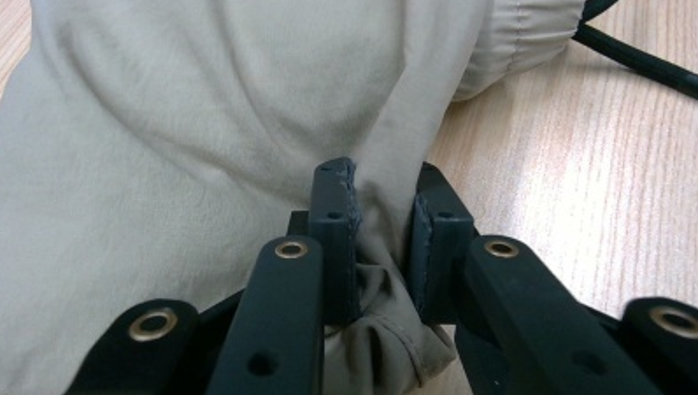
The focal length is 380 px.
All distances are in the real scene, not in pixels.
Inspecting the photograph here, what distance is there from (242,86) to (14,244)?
0.297ft

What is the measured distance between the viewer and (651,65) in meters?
0.122

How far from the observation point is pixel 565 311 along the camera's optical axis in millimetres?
57

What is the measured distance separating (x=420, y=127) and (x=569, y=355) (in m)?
0.063

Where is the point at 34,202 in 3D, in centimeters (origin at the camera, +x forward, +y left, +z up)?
(13.0, 10.9, -0.2)

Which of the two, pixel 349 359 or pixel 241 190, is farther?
pixel 241 190

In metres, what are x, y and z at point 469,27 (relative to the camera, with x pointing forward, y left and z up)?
(0.096, -0.030, 0.043)

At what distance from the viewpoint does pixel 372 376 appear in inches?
3.32

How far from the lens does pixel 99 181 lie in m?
0.128

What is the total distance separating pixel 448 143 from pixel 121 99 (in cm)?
11.6

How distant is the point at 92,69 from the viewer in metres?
0.143

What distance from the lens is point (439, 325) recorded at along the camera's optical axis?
0.088 m

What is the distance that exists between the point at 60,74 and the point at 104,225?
75mm

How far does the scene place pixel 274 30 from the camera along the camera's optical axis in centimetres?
12.0

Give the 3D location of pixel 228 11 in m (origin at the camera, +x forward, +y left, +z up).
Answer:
(0.129, 0.041, 0.063)

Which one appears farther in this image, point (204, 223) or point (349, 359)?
point (204, 223)

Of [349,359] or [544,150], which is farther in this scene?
[544,150]

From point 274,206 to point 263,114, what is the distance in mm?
29

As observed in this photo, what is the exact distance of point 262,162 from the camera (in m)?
0.117

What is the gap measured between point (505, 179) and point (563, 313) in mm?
67

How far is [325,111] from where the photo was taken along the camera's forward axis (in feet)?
0.363
